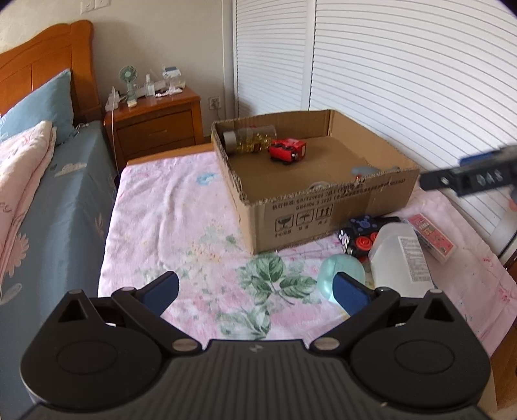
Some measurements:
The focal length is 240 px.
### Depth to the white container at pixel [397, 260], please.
19.4 centimeters.

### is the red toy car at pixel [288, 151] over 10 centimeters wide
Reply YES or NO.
NO.

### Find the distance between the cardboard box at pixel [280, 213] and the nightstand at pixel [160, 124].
102.0 centimeters.

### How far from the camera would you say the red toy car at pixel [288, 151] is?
37.7 centimeters.

